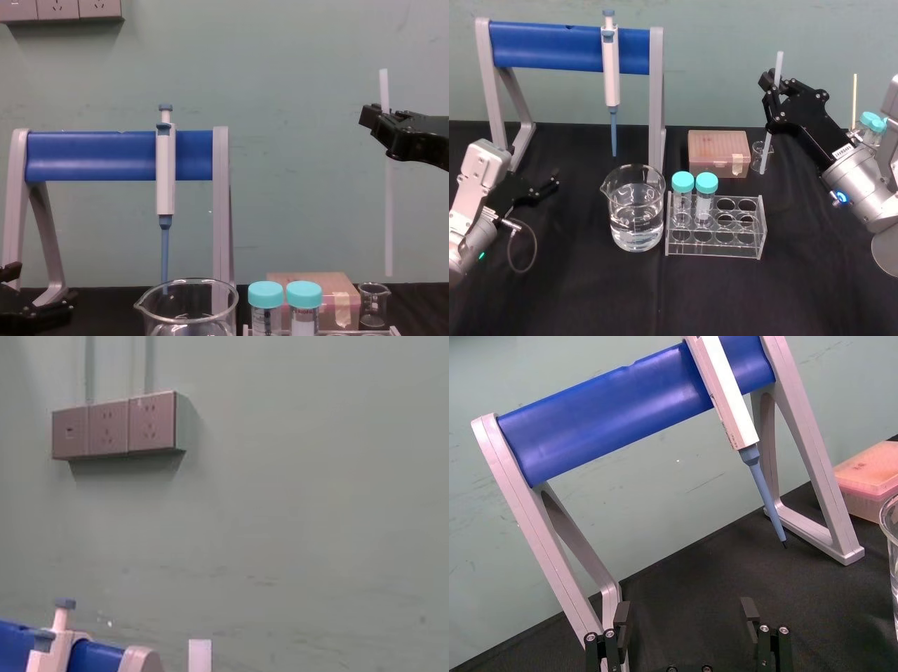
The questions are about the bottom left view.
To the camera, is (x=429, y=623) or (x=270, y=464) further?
(x=270, y=464)

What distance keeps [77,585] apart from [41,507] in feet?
0.57

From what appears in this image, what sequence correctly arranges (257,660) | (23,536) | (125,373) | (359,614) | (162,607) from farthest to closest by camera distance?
(23,536)
(125,373)
(162,607)
(257,660)
(359,614)

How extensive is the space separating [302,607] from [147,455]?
1.139 feet

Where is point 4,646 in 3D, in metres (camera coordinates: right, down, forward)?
(-0.202, 0.131, 0.447)

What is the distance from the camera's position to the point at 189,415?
818 millimetres

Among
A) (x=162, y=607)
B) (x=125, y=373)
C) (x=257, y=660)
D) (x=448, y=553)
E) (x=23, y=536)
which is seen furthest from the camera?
(x=23, y=536)

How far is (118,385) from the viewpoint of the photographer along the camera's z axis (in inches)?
34.94

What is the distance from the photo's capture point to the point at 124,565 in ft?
2.83

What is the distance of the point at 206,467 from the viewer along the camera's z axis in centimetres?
79.8

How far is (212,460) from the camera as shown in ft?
2.61

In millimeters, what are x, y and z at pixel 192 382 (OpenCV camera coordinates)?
(-52, -187, 820)

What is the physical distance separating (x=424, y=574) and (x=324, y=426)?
0.23 metres

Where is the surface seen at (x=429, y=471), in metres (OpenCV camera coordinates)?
(0.245, -0.037, 0.658)

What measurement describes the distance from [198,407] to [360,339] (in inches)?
9.65

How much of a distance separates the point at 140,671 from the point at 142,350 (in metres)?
0.63

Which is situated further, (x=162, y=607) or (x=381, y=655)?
(x=162, y=607)

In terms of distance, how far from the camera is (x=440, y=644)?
2.090ft

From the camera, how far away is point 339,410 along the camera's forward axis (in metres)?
0.71

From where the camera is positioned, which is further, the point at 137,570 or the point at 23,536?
the point at 23,536

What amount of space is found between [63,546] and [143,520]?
0.624 ft

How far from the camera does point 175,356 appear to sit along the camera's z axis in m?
0.84

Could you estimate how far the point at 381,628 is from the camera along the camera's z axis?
2.194 ft
